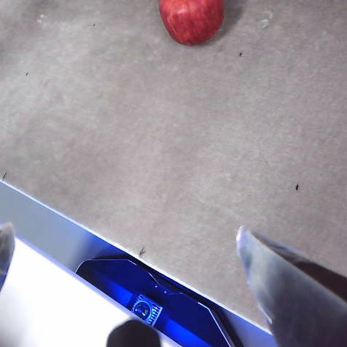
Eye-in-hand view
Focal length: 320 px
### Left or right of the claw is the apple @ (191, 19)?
Right

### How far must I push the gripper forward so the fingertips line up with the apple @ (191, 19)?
27.3 cm

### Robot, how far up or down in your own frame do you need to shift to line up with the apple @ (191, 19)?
Up: 9.9 cm

